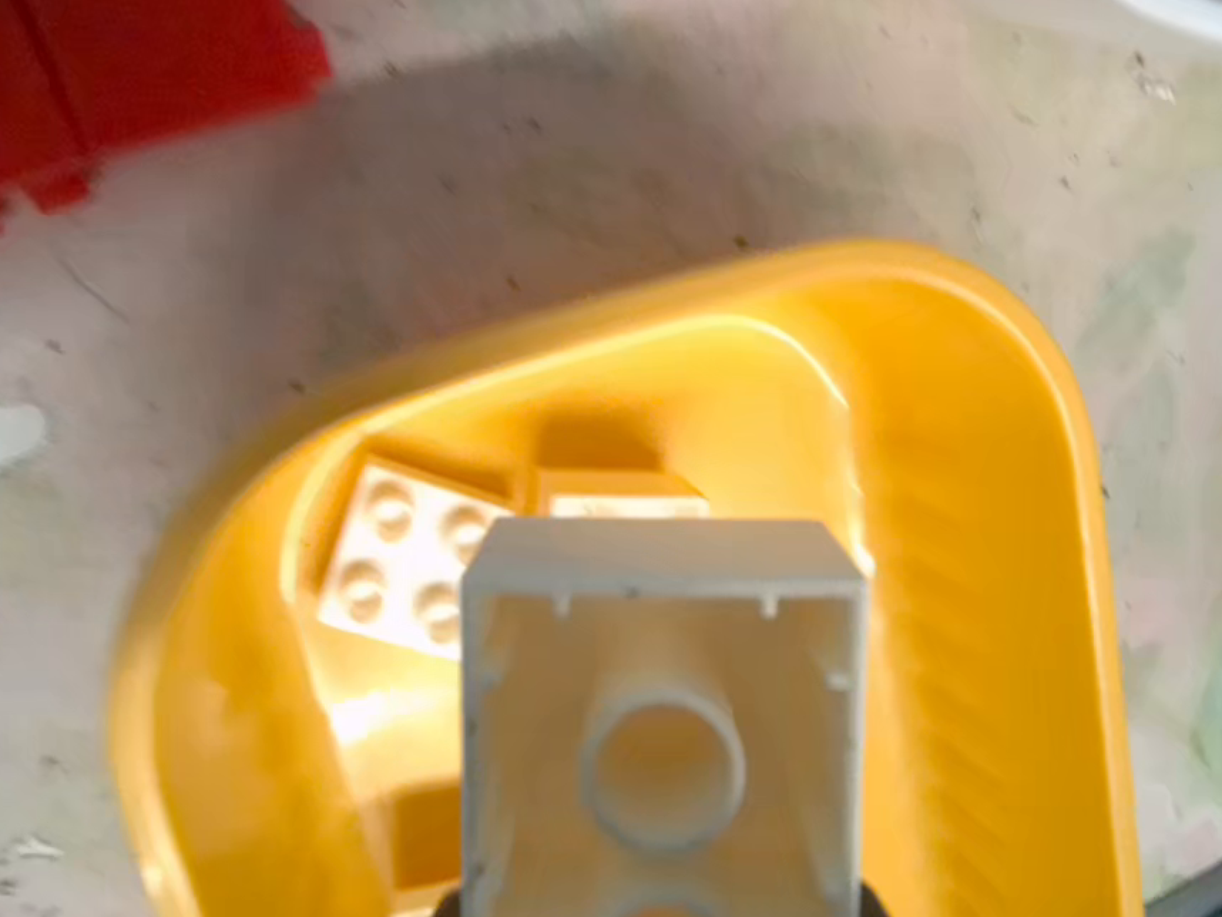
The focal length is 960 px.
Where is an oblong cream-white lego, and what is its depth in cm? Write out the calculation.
Pixel: (660, 739)
Edges: (463, 831), (858, 831)
Size in pixels = 858 - 463 = 395 px
Physical size ≈ 3.0 cm
Distance from the camera = focal length · physical size / size in pixels = 960 · 3.0 / 395 = 7.3 cm
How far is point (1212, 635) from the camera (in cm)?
27.9
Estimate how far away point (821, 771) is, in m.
0.073
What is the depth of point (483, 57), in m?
0.194
